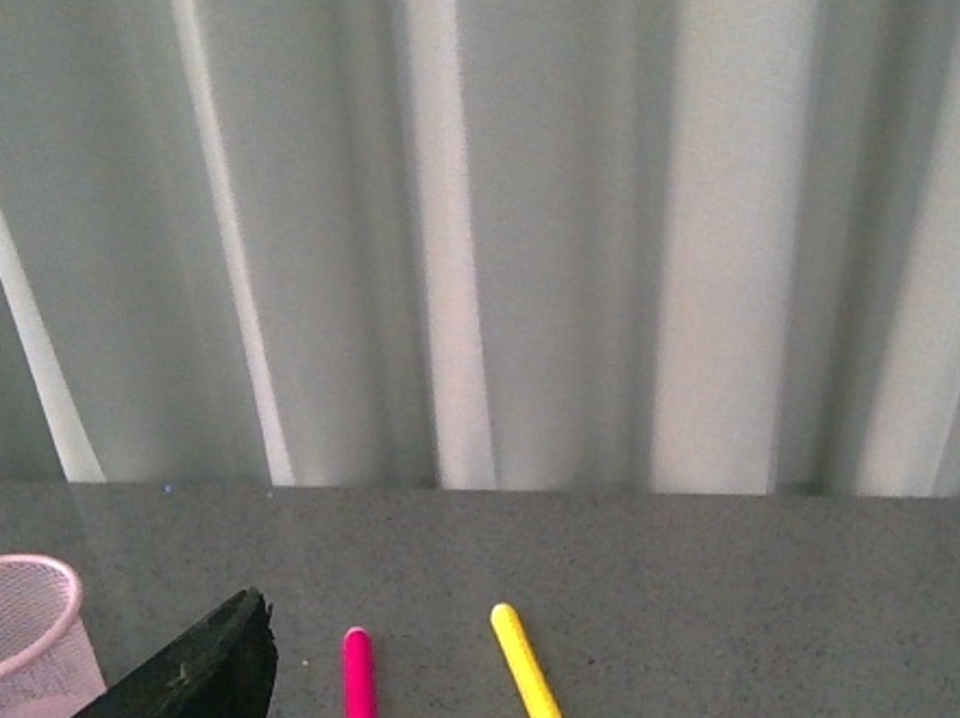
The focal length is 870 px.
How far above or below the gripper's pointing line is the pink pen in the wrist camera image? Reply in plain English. According to the wrist camera, the pink pen sits relative to the claw's center line at 28.5 cm down.
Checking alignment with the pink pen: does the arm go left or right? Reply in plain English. With respect to the fingers, the pink pen is located on the left.
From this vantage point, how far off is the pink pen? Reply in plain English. From where the picture was taken, the pink pen is about 45.9 cm away.
